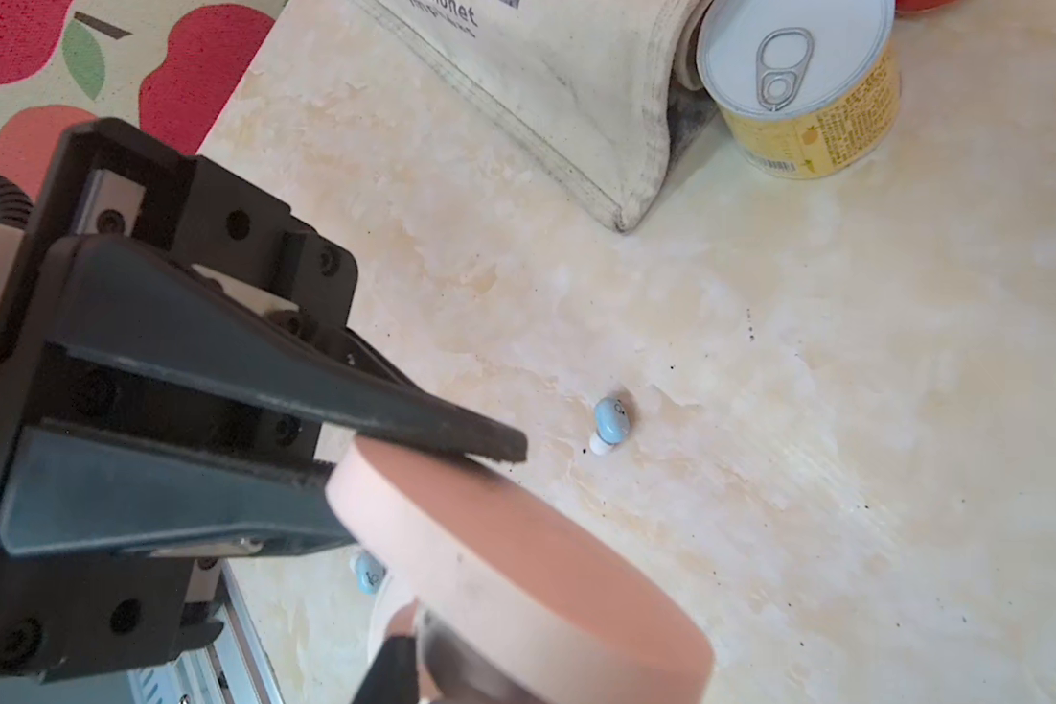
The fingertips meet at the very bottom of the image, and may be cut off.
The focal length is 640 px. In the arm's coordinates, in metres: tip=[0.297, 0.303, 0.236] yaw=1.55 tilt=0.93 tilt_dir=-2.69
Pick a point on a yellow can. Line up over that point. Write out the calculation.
Yellow can: at (793, 52)
Spot straight below the gripper: (493, 672)
Error right in the image ≈ 0.046 m
Error up in the image ≈ 0.195 m
Image right, in the arm's axes = (cos(yaw), sin(yaw)) = (cos(1.55), sin(1.55)) = (0.021, 1.000)
Image up, in the arm's axes = (-sin(yaw), cos(yaw)) = (-1.000, 0.021)
Move = error right * image right + error up * image up = 0.046 * (0.021, 1.000) + 0.195 * (-1.000, 0.021) = (-0.194, 0.050) m
Target = tip + move = (0.297, 0.303) + (-0.194, 0.050) = (0.103, 0.353) m
Distance to move = sqrt((-0.194)^2 + 0.050^2) = 0.200 m
Lined up to begin with (within 0.02 m)? 0.200 >= 0.02, so no
